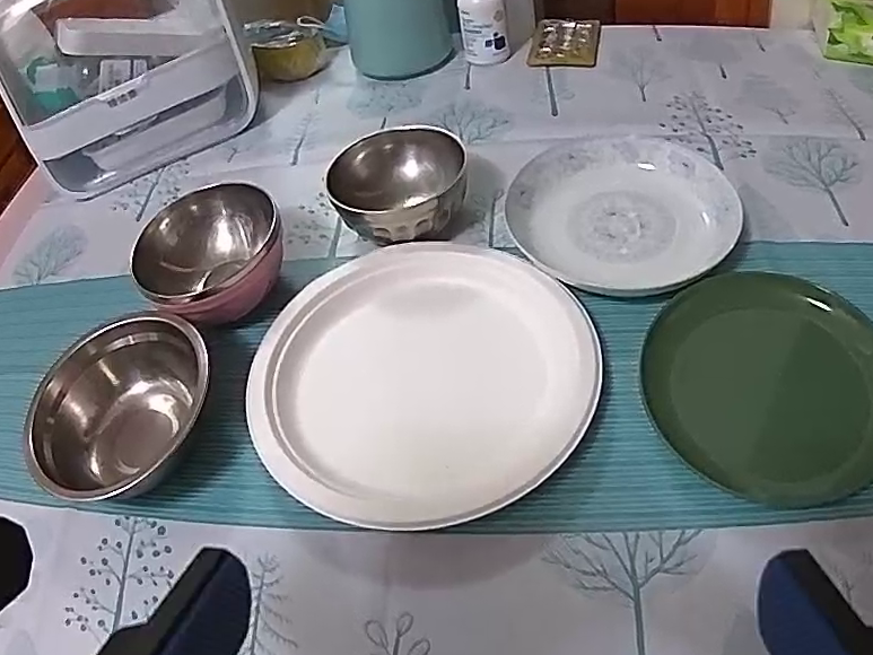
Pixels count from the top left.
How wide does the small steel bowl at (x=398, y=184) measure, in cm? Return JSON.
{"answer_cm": 10.9}
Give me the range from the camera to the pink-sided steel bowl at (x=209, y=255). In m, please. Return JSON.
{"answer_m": 0.500}
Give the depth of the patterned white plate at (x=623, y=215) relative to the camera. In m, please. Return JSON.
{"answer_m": 0.521}
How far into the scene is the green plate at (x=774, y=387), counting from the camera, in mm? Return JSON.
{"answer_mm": 414}
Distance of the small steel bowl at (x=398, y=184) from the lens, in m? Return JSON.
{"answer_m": 0.531}
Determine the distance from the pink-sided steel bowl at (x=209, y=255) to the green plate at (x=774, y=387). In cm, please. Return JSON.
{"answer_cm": 42.2}
